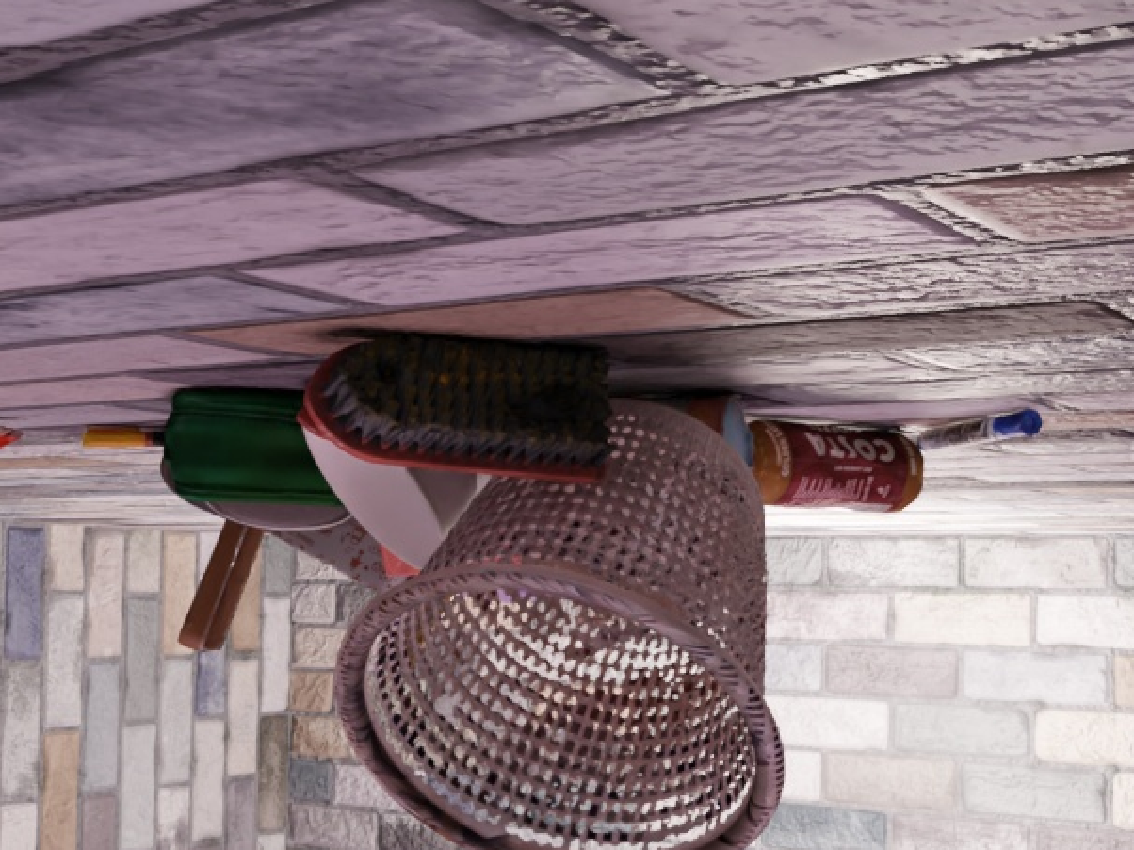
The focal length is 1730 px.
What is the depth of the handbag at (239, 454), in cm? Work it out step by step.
Endpoints: (162, 474), (321, 475)
Physical span ≈ 9.7 cm
Span in pixels = √((321 - 162)² + (475 - 474)²) = 159 px
Depth = focal length · physical span / span in pixels = 1730 · 9.7 / 159 = 105.5 cm
